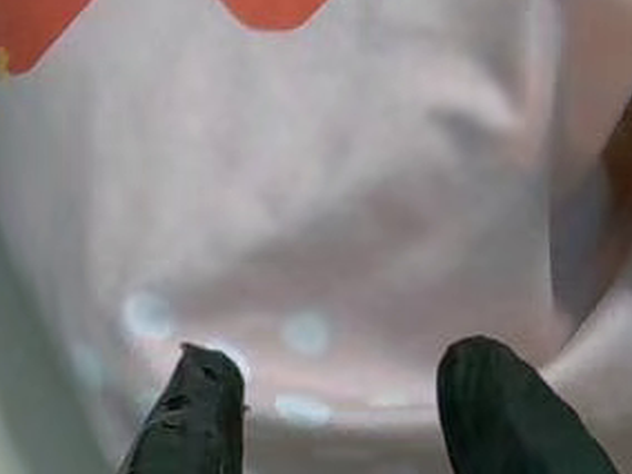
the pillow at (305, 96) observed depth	20.2 centimetres
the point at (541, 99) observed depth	18.7 centimetres
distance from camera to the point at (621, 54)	18.5 centimetres
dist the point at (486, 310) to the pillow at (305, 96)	6.2 centimetres
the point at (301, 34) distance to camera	20.7 centimetres
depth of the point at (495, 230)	19.6 centimetres
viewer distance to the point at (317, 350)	20.2 centimetres
